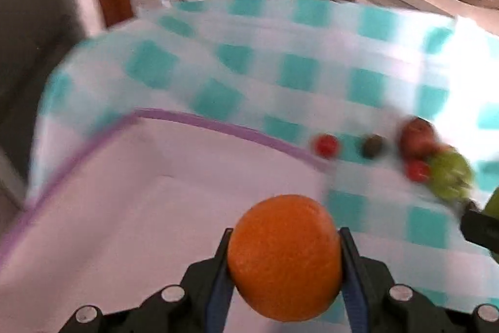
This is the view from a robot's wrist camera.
Suppose the red tomato at x=326, y=145 is pushed on its right side, camera view. Does it slide toward the large green fruit at x=451, y=180?
A. no
B. yes
-> A
Which side of the frame, right or left, would you cut away to lose the large green fruit at x=451, y=180 while keeping the small orange fruit at x=283, y=248?
A. left
B. right
-> B
If the red tomato at x=326, y=145 swapped spots with whatever lies at the centre of the frame, would the centre item head right or left?
A. left
B. right
-> B
Which of the red tomato at x=326, y=145 or the small orange fruit at x=283, y=248 has the larger y coordinate if y increases downward in the image?
A. the small orange fruit
B. the red tomato
-> A
A rangefinder aimed at the small orange fruit at x=283, y=248 accidentally measured the large green fruit at x=451, y=180 instead. Is the resulting reading for the small orange fruit at x=283, y=248 too high or too low?
A. too high
B. too low
-> A
With one ping from a sonar on the camera, would it pick up the echo off the small orange fruit at x=283, y=248 after the one off the large green fruit at x=451, y=180?
A. yes
B. no
-> B
